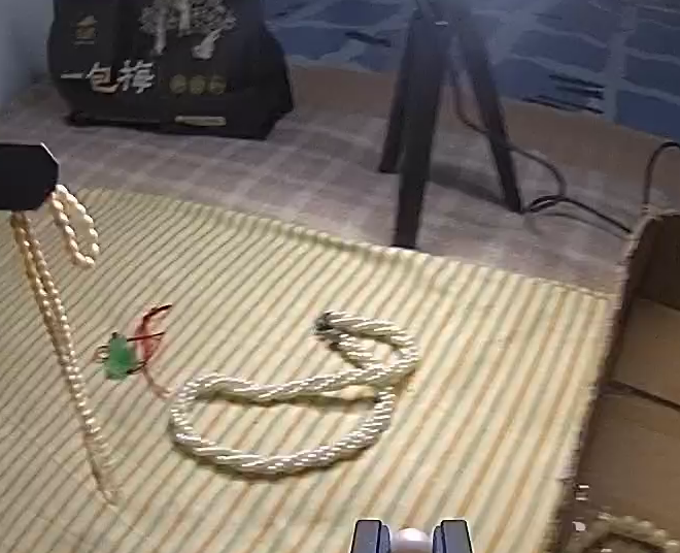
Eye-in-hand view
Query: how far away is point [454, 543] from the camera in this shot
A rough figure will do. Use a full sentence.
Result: Point [454, 543] sits 103 millimetres from the camera.
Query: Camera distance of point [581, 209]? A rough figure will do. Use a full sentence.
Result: In camera coordinates, point [581, 209] has a depth of 436 millimetres.
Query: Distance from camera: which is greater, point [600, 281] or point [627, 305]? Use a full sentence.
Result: For point [600, 281] versus point [627, 305], the deeper object is point [600, 281].
